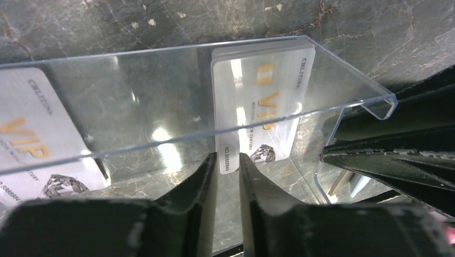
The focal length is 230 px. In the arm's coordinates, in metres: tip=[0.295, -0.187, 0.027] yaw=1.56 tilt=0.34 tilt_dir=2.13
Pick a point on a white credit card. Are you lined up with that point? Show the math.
White credit card: at (40, 136)
Spot straight below the gripper: (225, 151)
Error right in the image ≈ -0.097 m
Error up in the image ≈ 0.030 m
Image right, in the arm's axes = (cos(yaw), sin(yaw)) = (cos(1.56), sin(1.56)) = (0.011, 1.000)
Image up, in the arm's axes = (-sin(yaw), cos(yaw)) = (-1.000, 0.011)
Move = error right × image right + error up × image up = -0.097 × (0.011, 1.000) + 0.030 × (-1.000, 0.011) = (-0.031, -0.097) m
Target = tip + move = (0.295, -0.187) + (-0.031, -0.097) = (0.264, -0.284) m
Length of the move = √((-0.031)² + (-0.097)²) = 0.102 m
Lined up (within 0.02 m)? 0.102 ≥ 0.02, so no
